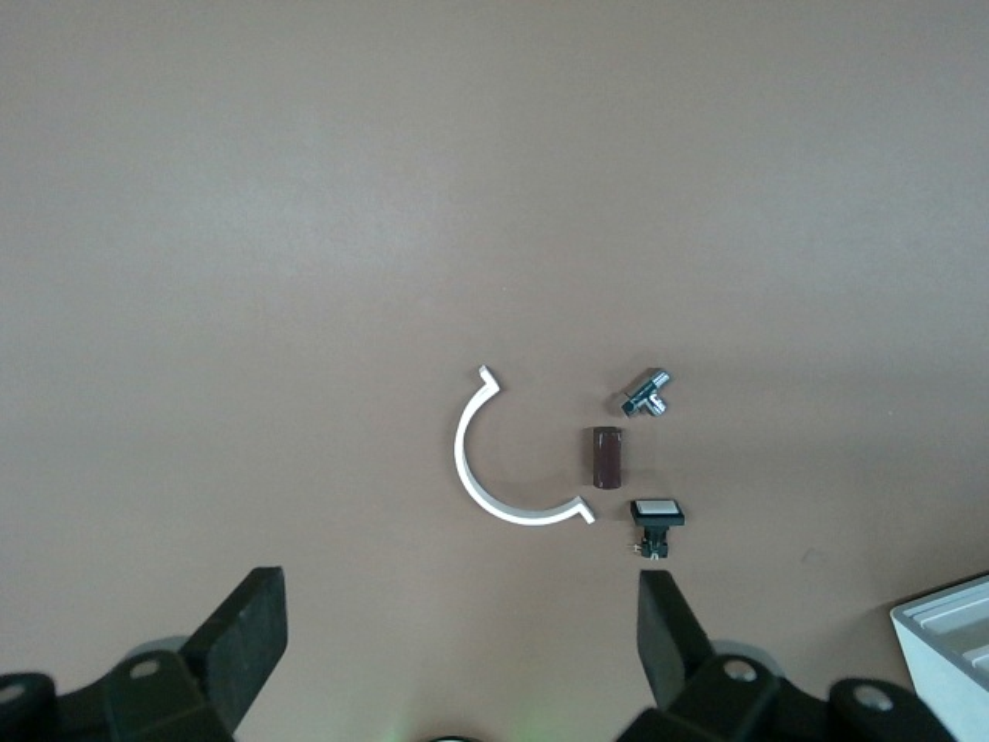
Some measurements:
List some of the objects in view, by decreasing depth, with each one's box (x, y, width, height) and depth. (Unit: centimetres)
1. white curved plastic strip: [454, 365, 141, 161]; 63.5 cm
2. black plastic mount: [630, 499, 55, 61]; 61.9 cm
3. dark brown cylinder: [592, 427, 31, 63]; 61.3 cm

